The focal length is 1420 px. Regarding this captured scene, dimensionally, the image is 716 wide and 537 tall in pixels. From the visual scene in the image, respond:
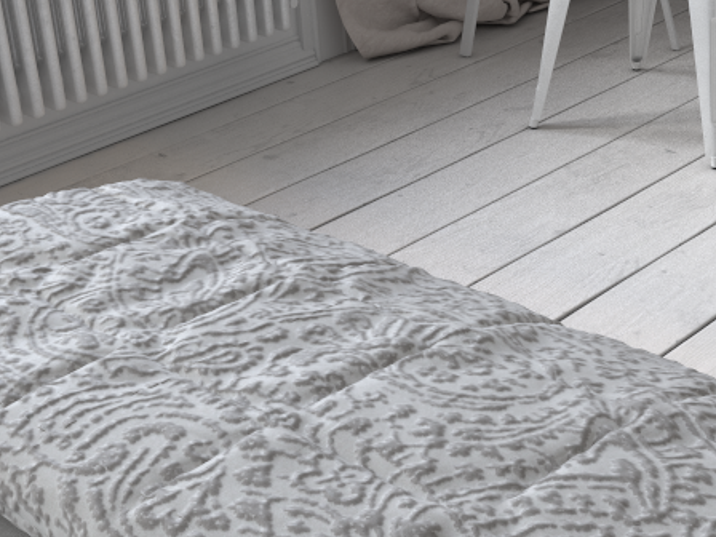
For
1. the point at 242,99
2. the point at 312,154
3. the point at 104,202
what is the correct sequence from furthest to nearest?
the point at 242,99, the point at 312,154, the point at 104,202

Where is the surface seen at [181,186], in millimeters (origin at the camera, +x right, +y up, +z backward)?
(-148, 69, -1188)

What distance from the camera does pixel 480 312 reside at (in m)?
0.91

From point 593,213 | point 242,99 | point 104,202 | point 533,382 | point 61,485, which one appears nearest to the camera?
point 61,485

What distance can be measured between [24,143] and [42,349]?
1929mm

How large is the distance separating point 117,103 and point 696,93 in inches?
46.2

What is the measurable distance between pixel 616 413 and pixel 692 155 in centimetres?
191

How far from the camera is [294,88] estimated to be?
3.07 m

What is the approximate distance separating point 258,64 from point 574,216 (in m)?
0.98

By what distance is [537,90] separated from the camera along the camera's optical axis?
273 centimetres

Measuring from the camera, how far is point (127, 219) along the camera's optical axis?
1070 millimetres

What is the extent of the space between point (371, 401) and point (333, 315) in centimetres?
12

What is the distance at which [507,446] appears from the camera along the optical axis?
73cm

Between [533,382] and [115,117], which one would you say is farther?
[115,117]

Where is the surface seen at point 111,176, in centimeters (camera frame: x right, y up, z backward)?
(-47, 17, -269)

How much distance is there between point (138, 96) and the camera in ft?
9.52

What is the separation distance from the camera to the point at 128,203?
3.63 ft

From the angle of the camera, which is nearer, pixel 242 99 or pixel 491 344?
pixel 491 344

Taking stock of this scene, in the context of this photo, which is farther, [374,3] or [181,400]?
[374,3]

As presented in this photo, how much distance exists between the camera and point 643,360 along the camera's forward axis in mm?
872

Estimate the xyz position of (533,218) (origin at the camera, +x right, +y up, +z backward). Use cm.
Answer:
(30, 9, -240)

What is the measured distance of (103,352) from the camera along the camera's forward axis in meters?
0.87

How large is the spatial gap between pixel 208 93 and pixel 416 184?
0.65 meters
